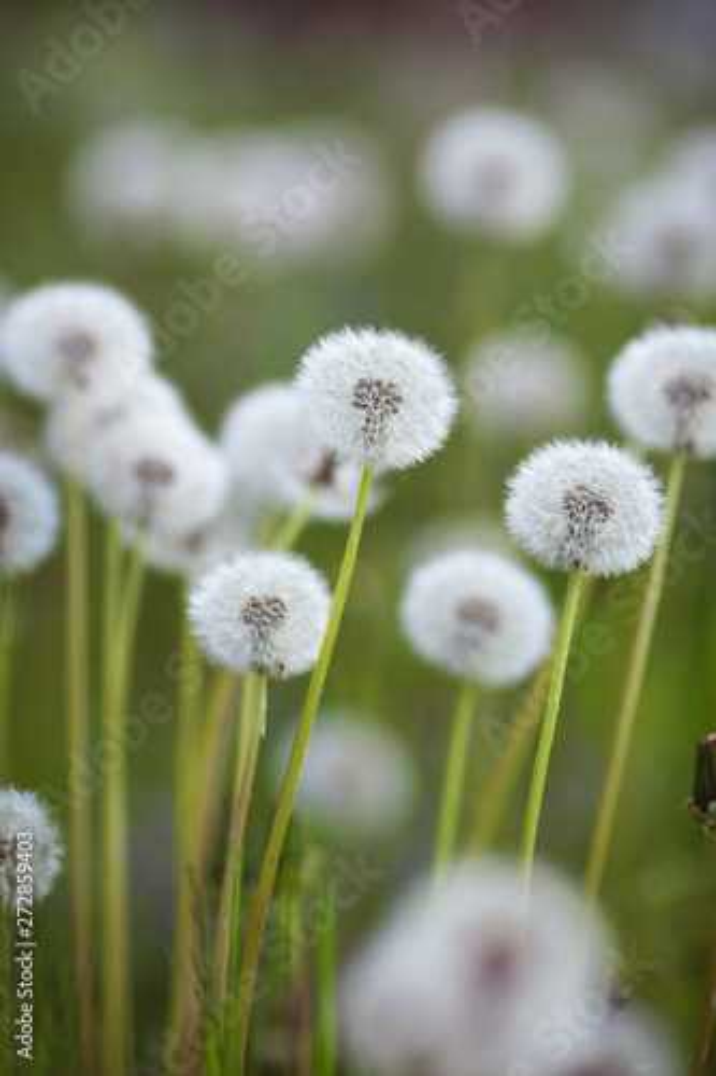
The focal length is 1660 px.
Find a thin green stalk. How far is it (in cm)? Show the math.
Location: (295, 773)
Opposite edges: (239, 1070), (368, 468)
Size in pixels = √((368 - 239)² + (1070 - 468)²) = 616 px
True size ≈ 16.6 cm
Depth = focal length × true size / size in pixels = 1660 × 16.6 / 616 = 44.7 cm
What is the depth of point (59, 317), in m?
0.574
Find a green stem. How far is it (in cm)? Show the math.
Location: (633, 691)
Opposite edges: (590, 915), (680, 455)
Size in pixels = √((680 - 590)² + (915 - 455)²) = 469 px
True size ≈ 14.2 cm
Depth = focal length × true size / size in pixels = 1660 × 14.2 / 469 = 50.3 cm
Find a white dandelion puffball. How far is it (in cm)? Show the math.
Location: (375, 399)
Opposite edges: (299, 371), (450, 425)
Size in pixels = √((450 - 299)² + (425 - 371)²) = 160 px
True size ≈ 4.4 cm
Depth = focal length × true size / size in pixels = 1660 × 4.4 / 160 = 45.7 cm
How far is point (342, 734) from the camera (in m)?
0.706
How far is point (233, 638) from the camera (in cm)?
45.4
